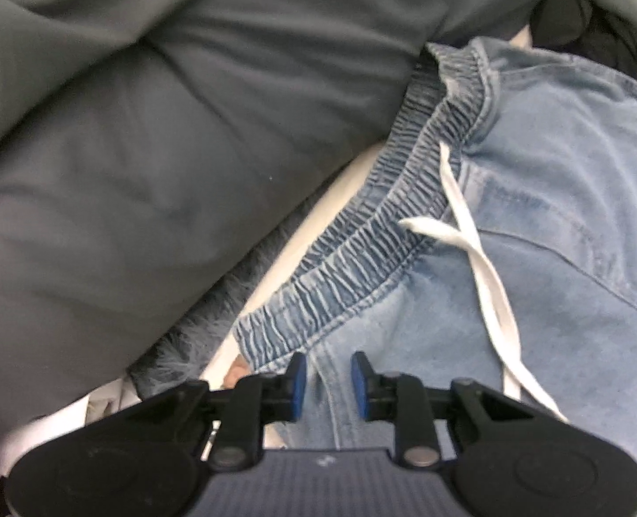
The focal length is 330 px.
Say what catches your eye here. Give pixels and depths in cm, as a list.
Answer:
- grey duvet (151, 148): 16.3 cm
- fuzzy grey-blue fabric (214, 320): 28.6 cm

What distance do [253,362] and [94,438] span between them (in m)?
0.170

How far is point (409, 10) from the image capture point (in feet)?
0.620

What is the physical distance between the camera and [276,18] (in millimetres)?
153

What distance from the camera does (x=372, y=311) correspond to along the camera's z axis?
0.744 ft

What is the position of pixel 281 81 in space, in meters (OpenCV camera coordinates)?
(-0.024, -0.114, 0.187)

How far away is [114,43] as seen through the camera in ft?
0.367

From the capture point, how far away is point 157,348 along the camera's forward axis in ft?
0.921

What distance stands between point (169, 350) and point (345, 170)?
0.781 ft

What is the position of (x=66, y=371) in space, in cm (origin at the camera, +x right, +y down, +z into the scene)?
(-18.9, 8.1, 17.7)

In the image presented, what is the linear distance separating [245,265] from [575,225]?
0.939 ft

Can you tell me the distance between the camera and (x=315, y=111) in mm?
215

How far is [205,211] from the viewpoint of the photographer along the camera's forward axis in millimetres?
206

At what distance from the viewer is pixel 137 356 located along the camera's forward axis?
9.44 inches

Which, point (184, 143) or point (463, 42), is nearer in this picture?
point (184, 143)

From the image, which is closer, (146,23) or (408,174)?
(146,23)

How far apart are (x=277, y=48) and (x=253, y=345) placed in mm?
200

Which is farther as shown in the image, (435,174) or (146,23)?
(435,174)
